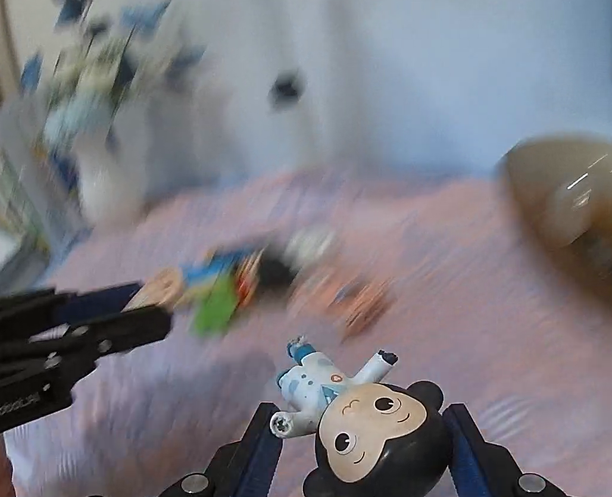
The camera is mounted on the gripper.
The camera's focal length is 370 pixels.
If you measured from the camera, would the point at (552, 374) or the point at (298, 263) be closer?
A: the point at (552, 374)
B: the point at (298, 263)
A
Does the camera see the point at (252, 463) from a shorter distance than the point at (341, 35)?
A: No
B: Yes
B
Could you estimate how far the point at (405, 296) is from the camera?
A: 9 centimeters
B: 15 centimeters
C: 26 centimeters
C
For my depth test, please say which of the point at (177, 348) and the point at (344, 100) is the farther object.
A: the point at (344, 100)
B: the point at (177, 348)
A
